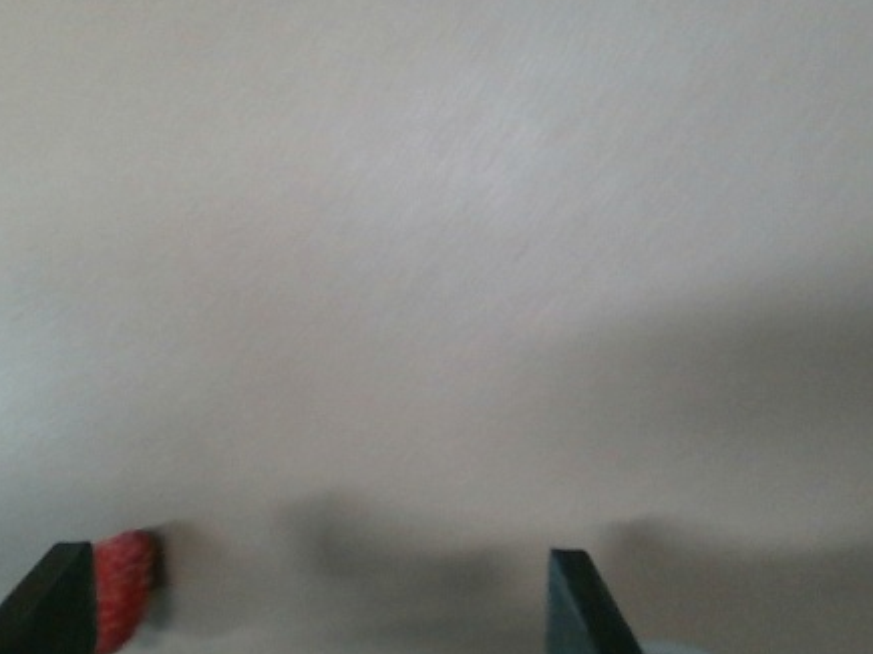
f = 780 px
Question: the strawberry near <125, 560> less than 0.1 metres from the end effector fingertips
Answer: yes

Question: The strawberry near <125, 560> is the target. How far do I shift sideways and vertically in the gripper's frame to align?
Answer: left: 0.060 metres, down: 0.025 metres

